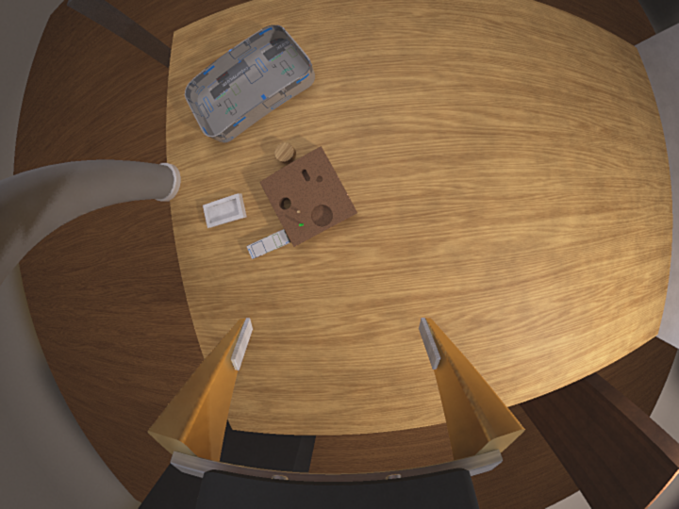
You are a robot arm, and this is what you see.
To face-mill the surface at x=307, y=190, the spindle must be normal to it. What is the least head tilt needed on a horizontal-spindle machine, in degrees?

90

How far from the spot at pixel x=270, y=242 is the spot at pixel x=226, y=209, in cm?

12.1

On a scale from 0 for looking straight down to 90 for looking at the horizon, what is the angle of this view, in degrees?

10

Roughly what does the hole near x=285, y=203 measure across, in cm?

2.4

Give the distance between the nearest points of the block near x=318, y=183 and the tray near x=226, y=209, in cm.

5.5

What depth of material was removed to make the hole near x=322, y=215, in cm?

1.2

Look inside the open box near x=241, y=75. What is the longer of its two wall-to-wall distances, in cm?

25.0

